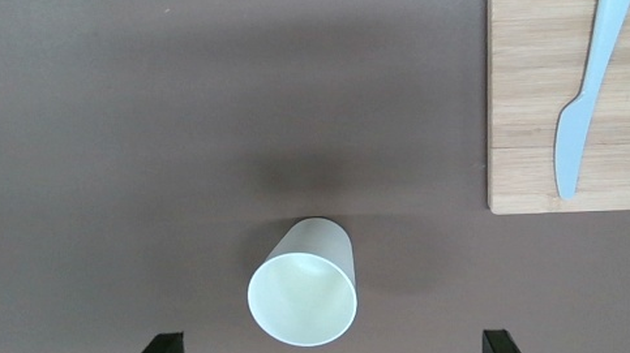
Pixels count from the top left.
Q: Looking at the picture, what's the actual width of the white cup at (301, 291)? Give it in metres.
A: 0.075 metres
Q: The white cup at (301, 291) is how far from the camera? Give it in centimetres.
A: 40.4 centimetres
